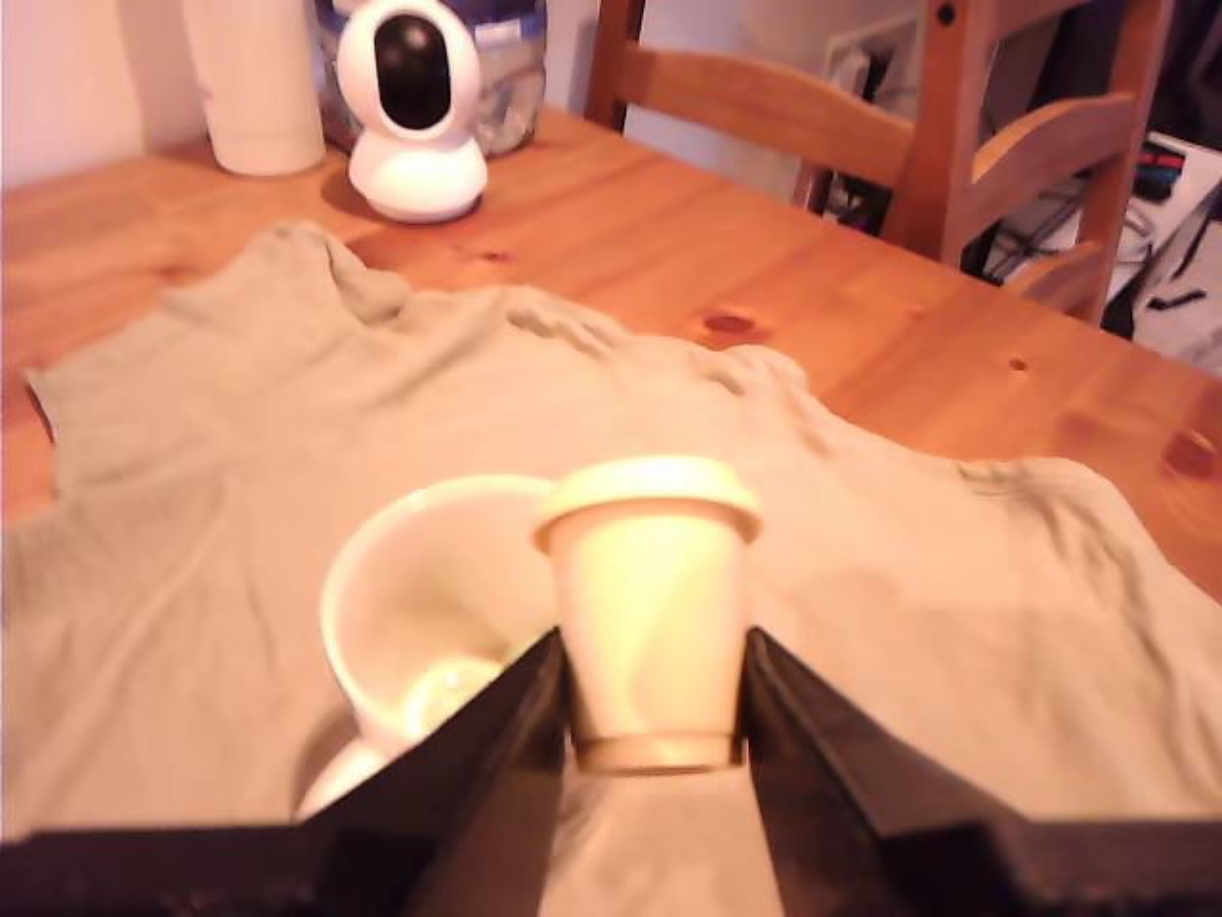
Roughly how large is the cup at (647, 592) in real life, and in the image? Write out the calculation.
Actual size ≈ 4.1 cm
Endpoints: (647, 459), (647, 770)
Size in pixels = 770 - 459 = 311 px
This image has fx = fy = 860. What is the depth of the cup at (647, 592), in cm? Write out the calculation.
Distance = focal length * actual size / size in pixels = 860 * 4.1 / 311 = 11.3 cm
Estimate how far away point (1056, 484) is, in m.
0.34
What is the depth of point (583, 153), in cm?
61.2
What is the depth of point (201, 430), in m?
0.36
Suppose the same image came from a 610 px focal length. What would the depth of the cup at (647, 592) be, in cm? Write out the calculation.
Distance = focal length * actual size / size in pixels = 610 * 4.1 / 311 = 8.0 cm
